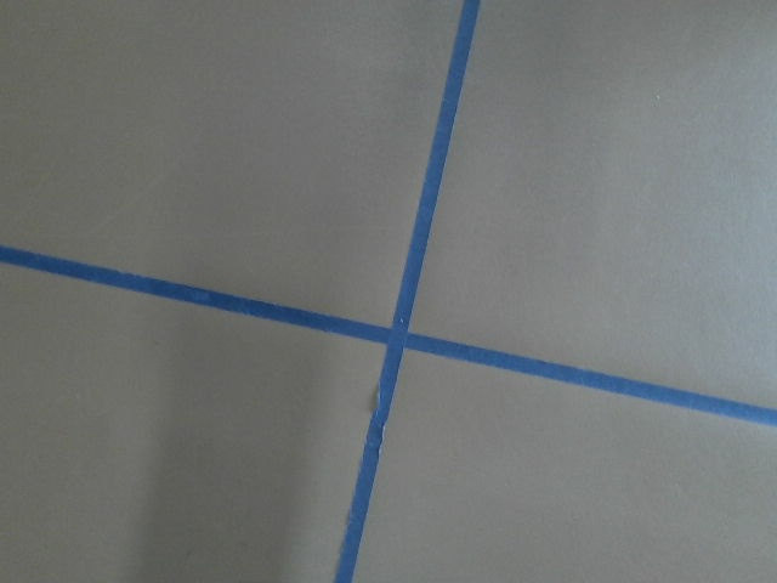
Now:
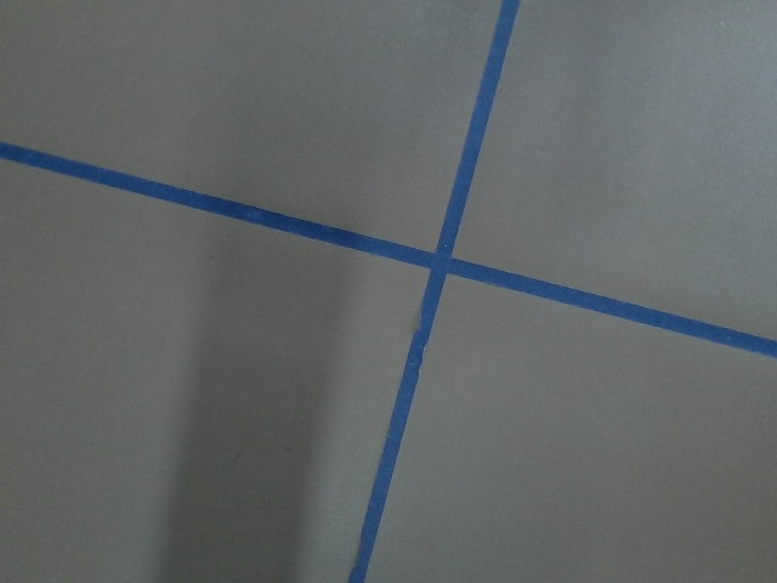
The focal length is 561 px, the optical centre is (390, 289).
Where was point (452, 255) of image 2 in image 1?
[408, 330]
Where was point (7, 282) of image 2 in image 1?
out of view
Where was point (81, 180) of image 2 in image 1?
[19, 267]
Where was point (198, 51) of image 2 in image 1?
[142, 134]
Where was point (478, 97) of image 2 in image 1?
[427, 172]
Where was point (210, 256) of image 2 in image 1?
[156, 342]
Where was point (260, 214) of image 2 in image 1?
[209, 295]
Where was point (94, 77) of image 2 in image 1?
[33, 161]
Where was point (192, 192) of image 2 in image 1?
[137, 276]
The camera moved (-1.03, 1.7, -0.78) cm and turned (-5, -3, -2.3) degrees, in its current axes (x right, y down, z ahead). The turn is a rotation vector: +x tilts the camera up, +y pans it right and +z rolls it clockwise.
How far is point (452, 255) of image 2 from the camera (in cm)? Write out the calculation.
In image 1: (408, 330)
Lens distortion: small
Corrected for the turn = (408, 330) rotated by (5, 3, 2.3) degrees = (437, 282)
Disparity in y = 282 - 255 = 27 px
Pixels from centre = 282 - 289 = -7 px
Depth = (focal length · move down - pixels from centre · move ahead) / disparity = (561 · 1.7 - (-7) · (-0.78)) / 27 = (953.7 - 5.46) / 27 = 948.24 / 27 = 35.1 cm
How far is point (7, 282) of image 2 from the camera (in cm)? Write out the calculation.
In image 1: out of view, so can't triangulate
Depth ≈ 36.2 cm
